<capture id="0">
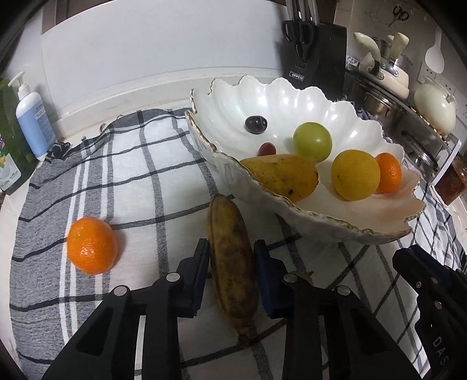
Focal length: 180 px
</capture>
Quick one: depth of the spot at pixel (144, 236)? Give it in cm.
13.8 centimeters

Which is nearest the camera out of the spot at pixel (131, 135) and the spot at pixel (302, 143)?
the spot at pixel (302, 143)

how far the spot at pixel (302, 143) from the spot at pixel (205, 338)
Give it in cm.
20.4 centimeters

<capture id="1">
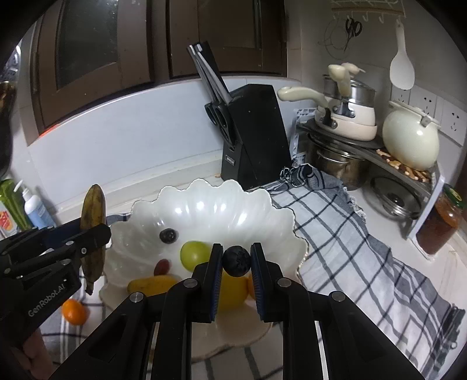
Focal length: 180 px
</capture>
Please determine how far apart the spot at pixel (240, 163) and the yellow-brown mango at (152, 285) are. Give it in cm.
27.7 centimeters

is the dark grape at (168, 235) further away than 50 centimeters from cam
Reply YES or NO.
NO

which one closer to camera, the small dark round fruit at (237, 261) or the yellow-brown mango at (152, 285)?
the small dark round fruit

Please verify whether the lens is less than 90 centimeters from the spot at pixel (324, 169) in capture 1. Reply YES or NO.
YES

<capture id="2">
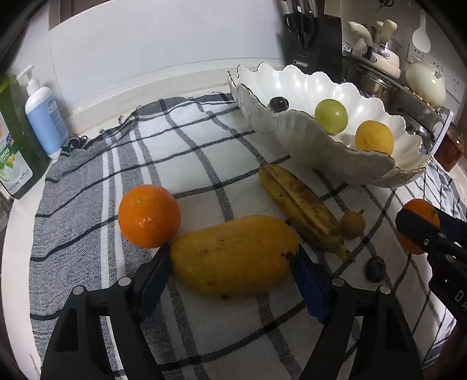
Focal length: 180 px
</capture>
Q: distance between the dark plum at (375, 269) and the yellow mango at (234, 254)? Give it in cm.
11.4 centimeters

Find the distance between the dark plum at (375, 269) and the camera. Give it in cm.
9.7 centimeters

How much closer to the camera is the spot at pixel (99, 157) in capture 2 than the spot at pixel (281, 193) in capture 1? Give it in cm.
21.8 centimeters

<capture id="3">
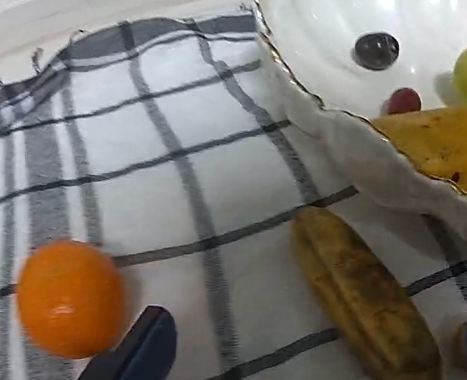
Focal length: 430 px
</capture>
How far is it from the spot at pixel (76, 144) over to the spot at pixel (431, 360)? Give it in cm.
21.9 centimeters

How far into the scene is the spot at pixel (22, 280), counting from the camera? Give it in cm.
14.7 centimeters

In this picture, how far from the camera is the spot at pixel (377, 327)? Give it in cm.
13.4 centimeters

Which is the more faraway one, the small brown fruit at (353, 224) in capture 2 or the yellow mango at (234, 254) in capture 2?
the small brown fruit

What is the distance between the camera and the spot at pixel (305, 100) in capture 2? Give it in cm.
26.5 centimeters

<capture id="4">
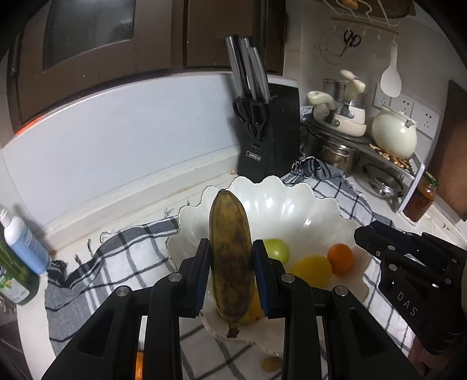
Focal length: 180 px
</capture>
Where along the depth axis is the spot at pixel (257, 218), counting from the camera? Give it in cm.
32.1 centimeters

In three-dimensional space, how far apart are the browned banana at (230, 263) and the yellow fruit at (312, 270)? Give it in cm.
14.9 centimeters

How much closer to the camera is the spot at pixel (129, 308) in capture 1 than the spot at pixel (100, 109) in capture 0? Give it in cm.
19.4 centimeters

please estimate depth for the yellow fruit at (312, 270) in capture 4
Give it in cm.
19.7 centimeters

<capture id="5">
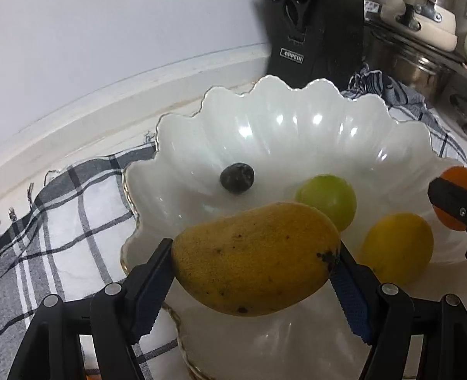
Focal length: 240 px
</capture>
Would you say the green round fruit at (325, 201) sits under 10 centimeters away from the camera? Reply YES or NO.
NO

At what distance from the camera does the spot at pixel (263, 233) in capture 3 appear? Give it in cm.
19.5 centimeters

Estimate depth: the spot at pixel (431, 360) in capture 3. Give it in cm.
12.5 centimeters

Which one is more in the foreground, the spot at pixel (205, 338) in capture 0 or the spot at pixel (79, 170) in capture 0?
the spot at pixel (205, 338) in capture 0

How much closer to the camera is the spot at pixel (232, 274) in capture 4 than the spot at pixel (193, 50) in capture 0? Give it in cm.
15.9 centimeters

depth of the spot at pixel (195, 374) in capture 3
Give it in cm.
15.3 centimeters

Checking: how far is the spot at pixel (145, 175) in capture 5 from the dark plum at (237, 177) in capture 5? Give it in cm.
7.9 centimeters

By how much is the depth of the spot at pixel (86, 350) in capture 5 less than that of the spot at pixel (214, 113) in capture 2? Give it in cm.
11.5 centimeters

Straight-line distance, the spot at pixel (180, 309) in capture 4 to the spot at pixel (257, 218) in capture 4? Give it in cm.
26.7 centimeters

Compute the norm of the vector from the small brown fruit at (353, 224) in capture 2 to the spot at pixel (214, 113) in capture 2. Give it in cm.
22.9 centimeters

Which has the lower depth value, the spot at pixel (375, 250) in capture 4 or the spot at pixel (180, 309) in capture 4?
the spot at pixel (180, 309) in capture 4

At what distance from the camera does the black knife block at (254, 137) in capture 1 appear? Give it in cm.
34.2 centimeters

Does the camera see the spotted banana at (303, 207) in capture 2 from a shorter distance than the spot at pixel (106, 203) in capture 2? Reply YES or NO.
YES

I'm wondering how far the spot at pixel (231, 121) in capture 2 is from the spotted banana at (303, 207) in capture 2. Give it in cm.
16.9 centimeters

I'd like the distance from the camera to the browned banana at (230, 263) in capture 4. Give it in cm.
10.2 centimeters

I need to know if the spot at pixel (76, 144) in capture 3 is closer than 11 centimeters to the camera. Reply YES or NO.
NO

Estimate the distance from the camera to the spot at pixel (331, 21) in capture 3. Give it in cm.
27.0 centimeters

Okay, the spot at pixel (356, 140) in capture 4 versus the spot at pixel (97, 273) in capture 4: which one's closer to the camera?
the spot at pixel (97, 273) in capture 4

